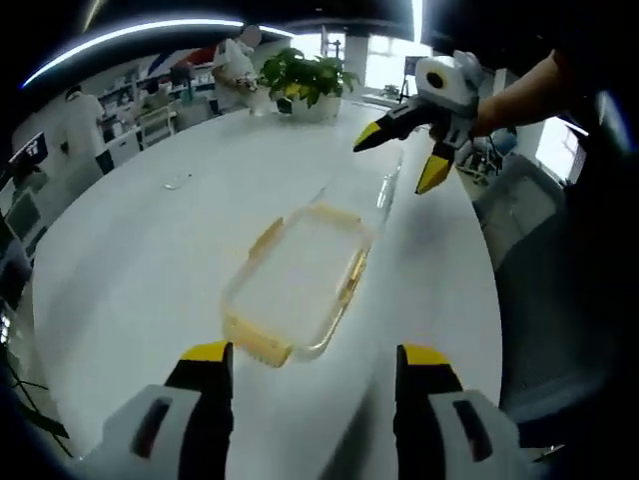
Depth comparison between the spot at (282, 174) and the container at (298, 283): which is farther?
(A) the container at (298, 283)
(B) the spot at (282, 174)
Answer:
(B)
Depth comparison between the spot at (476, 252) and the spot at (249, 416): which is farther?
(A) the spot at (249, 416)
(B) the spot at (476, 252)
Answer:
(B)
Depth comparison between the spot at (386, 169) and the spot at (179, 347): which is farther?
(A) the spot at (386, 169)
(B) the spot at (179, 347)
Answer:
(A)
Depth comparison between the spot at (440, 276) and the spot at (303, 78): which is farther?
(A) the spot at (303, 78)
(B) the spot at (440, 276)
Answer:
(A)
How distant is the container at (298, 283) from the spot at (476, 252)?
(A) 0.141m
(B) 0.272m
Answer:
(B)
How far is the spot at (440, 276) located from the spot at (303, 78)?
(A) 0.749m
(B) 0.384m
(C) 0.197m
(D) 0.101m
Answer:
(A)
